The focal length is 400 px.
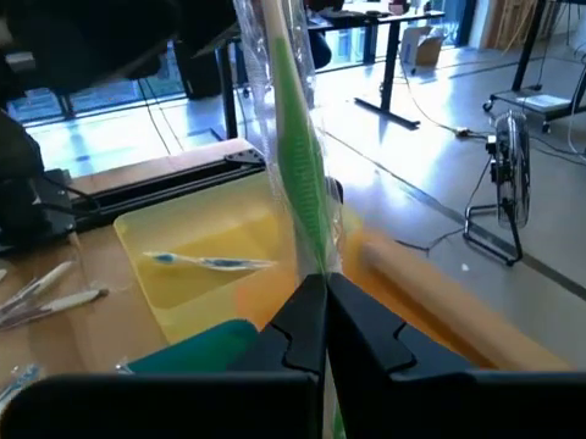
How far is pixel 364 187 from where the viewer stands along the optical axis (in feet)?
7.672

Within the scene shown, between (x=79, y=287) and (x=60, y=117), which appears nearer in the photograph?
(x=79, y=287)

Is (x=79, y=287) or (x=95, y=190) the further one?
(x=95, y=190)

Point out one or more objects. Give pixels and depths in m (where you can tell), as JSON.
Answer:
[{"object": "handle", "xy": [304, 165], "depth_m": 0.107}, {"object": "clear wrapper", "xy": [291, 134]}]

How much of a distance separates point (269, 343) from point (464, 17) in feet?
18.964

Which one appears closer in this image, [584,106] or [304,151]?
[304,151]

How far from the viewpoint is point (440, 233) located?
195.5cm

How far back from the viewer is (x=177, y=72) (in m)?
3.430

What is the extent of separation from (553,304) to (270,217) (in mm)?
1491

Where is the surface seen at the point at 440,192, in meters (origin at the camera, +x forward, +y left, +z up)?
(2.279, -0.848, 0.158)

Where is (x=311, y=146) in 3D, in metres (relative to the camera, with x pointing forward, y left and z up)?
(0.107, -0.005, 0.020)

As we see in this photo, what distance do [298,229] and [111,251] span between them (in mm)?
491

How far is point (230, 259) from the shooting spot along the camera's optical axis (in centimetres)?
50.3

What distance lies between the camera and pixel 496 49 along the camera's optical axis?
16.541ft

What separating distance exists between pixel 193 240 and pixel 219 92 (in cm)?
316.7

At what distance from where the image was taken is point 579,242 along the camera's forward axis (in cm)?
189.4

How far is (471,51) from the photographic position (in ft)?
16.238

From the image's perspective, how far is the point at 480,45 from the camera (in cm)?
499.0
